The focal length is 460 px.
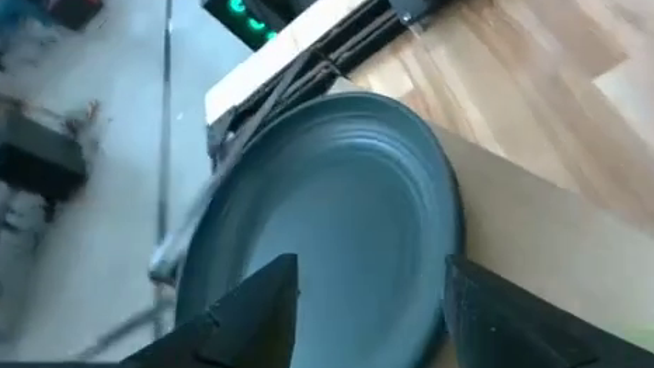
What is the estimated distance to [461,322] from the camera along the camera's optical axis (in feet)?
0.295

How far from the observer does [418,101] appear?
1.612ft

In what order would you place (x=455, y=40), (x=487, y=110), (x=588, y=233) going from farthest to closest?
(x=455, y=40)
(x=487, y=110)
(x=588, y=233)

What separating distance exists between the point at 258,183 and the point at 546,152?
24.3 cm

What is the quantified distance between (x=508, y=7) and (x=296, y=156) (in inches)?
12.69

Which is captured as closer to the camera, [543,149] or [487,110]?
[543,149]

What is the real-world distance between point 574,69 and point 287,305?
399 millimetres

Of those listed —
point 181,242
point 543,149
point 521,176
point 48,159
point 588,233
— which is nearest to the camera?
point 588,233

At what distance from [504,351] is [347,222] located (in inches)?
6.69

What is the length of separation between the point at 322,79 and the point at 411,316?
17.84 inches

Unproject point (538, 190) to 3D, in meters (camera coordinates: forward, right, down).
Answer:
(0.211, 0.100, 0.003)

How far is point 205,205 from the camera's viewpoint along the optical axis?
29.7cm

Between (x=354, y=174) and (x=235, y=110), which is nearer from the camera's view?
(x=354, y=174)

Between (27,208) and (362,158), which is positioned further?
(27,208)

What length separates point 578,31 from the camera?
407mm

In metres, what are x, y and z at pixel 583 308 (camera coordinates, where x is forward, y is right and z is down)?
(0.180, 0.104, 0.051)

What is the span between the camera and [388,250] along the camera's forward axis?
0.706 feet

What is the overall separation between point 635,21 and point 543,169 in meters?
0.147

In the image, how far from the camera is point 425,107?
1.580 feet

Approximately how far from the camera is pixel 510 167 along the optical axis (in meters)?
0.225

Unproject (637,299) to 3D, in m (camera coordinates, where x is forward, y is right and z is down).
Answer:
(0.170, 0.120, 0.045)

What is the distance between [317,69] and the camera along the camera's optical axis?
23.81 inches

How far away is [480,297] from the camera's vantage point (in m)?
0.081
